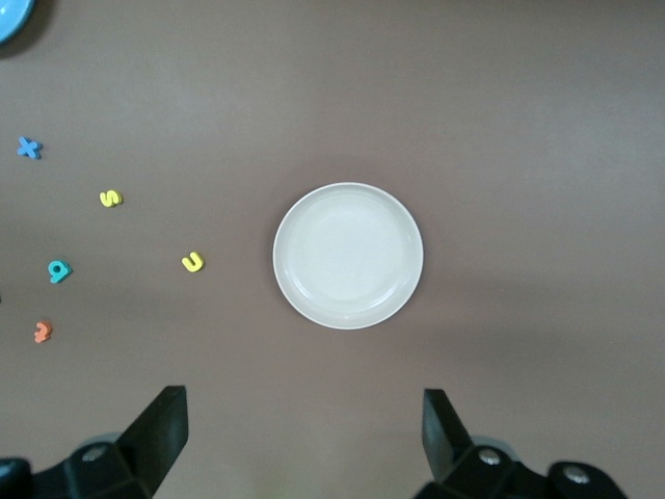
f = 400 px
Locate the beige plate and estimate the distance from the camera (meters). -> (348,256), 0.553m
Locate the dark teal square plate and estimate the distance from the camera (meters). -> Not found.
